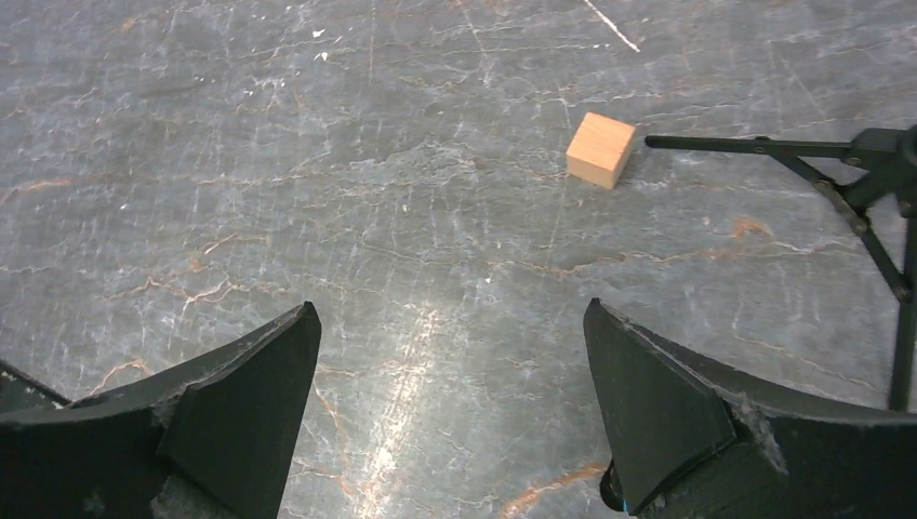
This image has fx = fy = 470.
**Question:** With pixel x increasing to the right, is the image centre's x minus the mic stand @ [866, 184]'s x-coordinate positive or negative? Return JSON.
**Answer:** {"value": "negative"}

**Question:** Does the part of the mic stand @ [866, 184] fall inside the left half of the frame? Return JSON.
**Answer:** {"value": "no"}

